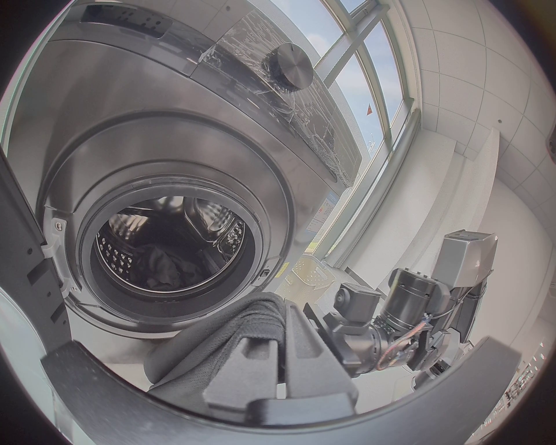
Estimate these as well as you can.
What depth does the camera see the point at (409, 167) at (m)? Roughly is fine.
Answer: 1.67 m
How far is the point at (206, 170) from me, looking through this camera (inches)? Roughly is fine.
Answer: 6 in
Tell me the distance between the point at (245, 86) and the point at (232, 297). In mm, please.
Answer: 395 mm
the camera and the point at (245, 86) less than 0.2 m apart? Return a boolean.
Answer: true
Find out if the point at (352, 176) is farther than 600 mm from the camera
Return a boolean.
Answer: false
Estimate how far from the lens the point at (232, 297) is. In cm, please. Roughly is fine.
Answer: 33 cm
